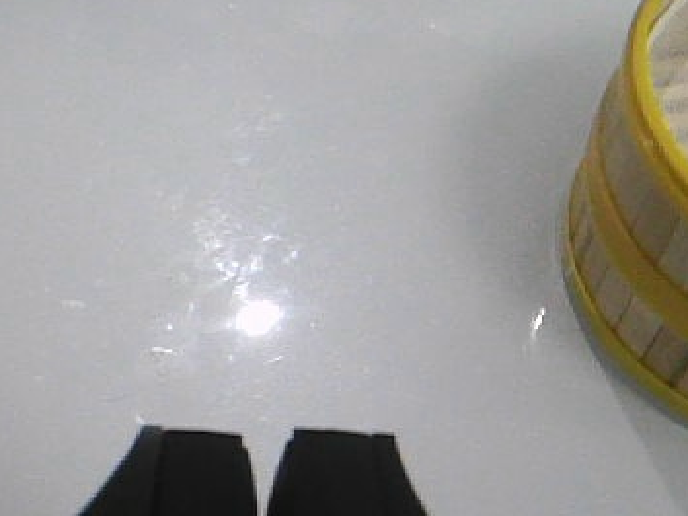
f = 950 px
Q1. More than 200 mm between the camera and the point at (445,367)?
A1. yes

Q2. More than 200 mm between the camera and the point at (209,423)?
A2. yes

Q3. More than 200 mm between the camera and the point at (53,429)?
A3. yes

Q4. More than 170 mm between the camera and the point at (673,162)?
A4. yes

